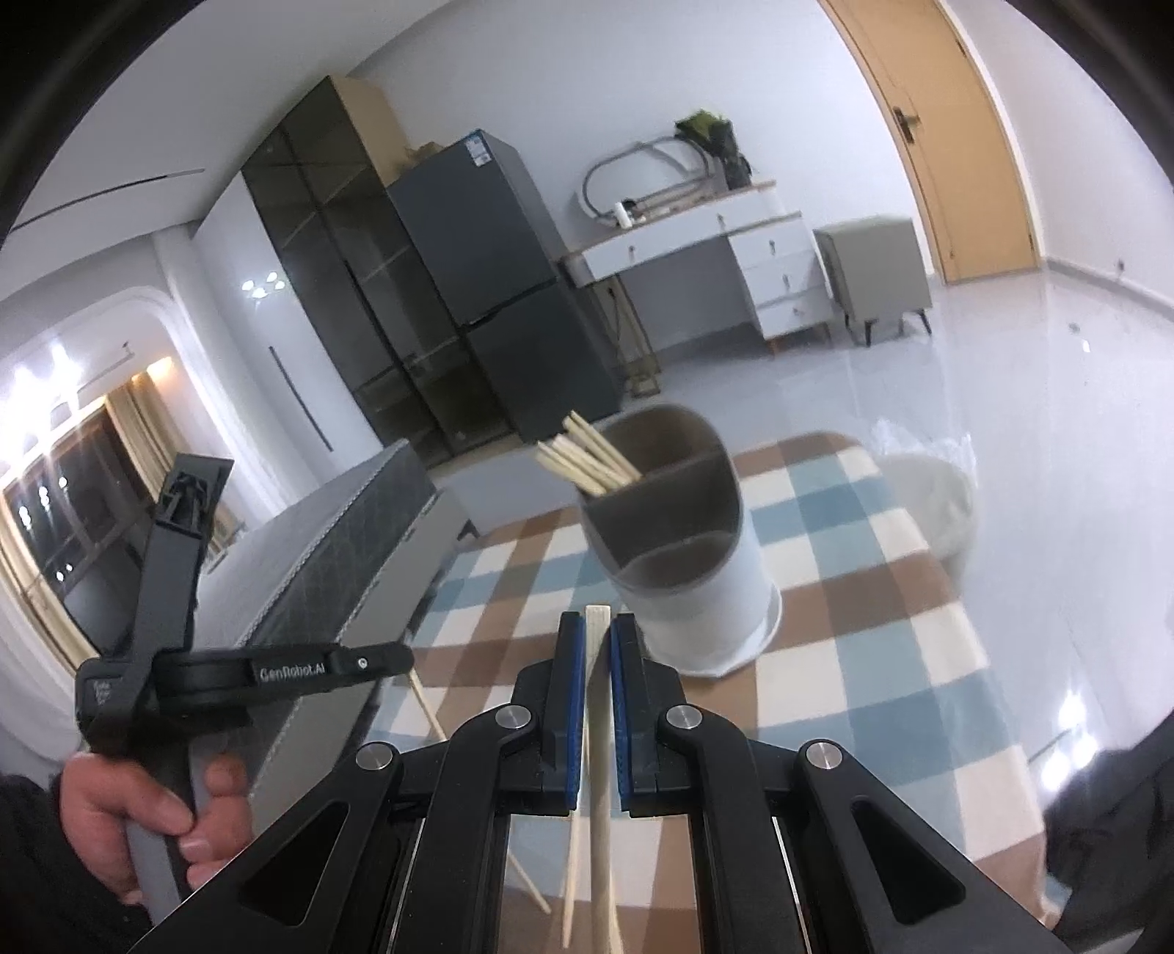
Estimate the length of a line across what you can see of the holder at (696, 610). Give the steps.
True size ≈ 20.1 cm
Edges: (628, 415), (722, 675)
Size in pixels = √((722 − 628)² + (675 − 415)²) = 276 px
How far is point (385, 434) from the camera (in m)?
2.24
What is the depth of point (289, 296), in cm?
183.2
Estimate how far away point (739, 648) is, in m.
0.30
